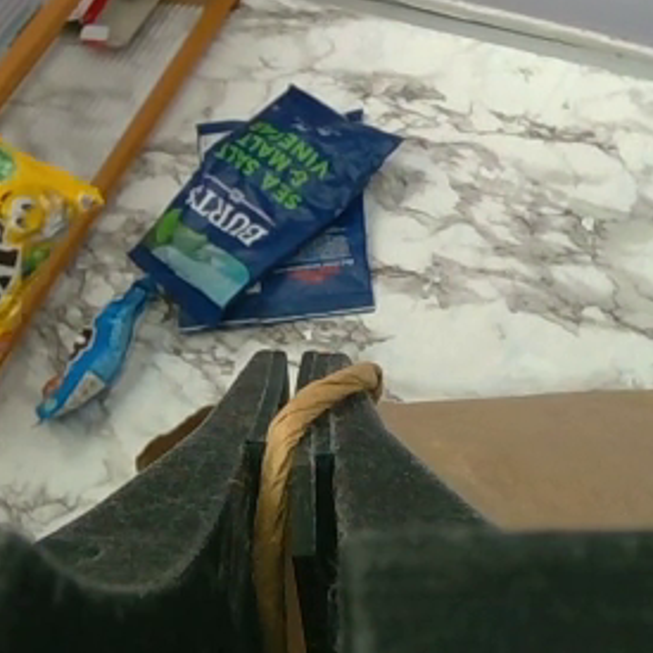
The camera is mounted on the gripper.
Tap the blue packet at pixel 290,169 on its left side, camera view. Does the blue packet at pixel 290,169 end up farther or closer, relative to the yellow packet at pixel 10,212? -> Farther.
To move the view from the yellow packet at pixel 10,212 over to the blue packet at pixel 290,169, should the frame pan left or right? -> Right.
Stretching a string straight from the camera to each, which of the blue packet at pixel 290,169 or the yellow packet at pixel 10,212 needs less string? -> The yellow packet.
